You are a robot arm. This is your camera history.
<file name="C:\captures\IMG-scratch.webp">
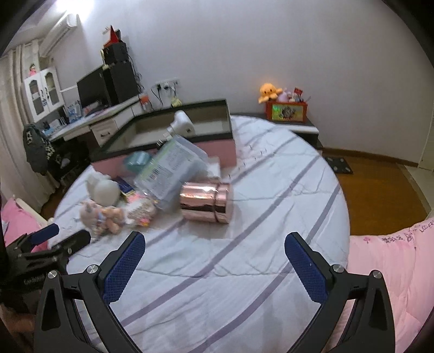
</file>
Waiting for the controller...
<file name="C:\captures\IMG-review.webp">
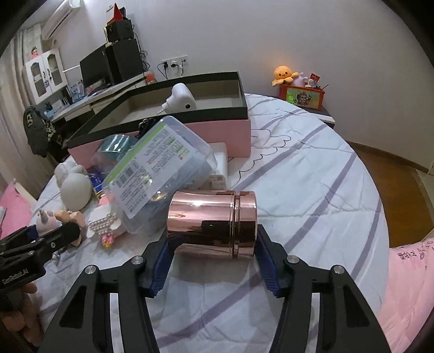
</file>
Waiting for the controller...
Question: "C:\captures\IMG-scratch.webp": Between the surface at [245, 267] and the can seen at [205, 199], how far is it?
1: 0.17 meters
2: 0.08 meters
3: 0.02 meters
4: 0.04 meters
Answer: 2

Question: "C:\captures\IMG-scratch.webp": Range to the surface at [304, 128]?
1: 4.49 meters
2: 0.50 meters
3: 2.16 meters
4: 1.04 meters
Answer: 4

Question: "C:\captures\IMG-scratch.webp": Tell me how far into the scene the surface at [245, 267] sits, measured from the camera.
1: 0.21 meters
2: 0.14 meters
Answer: 2

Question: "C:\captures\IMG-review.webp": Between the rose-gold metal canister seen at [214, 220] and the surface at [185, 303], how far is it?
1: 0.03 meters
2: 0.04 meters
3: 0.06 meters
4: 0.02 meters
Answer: 3

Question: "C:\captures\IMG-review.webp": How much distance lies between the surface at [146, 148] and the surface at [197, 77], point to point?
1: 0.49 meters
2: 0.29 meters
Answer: 2

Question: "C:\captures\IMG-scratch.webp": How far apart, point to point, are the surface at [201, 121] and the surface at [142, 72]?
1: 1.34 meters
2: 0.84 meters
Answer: 1

